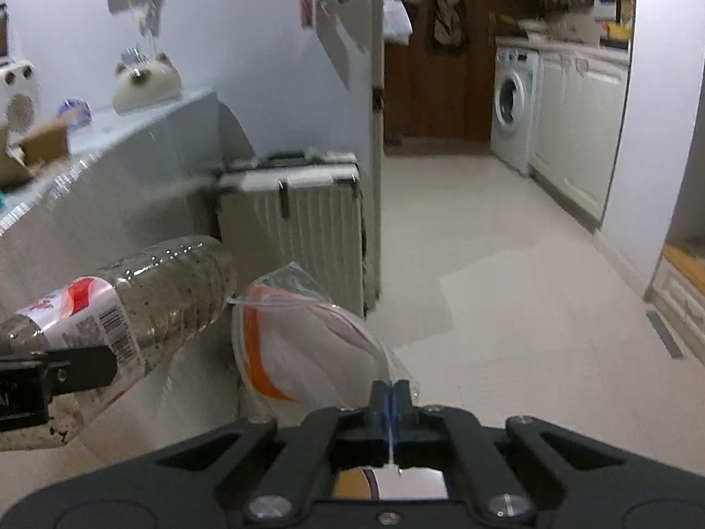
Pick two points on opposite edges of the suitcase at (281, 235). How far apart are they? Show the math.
Physical size ≈ 33.9 cm
Edge pixels: (221, 236), (363, 234)
Size in pixels = sqrt((363 - 221)^2 + (236 - 234)^2) = 142 px
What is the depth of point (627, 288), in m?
1.465
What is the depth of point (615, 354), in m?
1.155
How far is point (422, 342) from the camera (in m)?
1.224
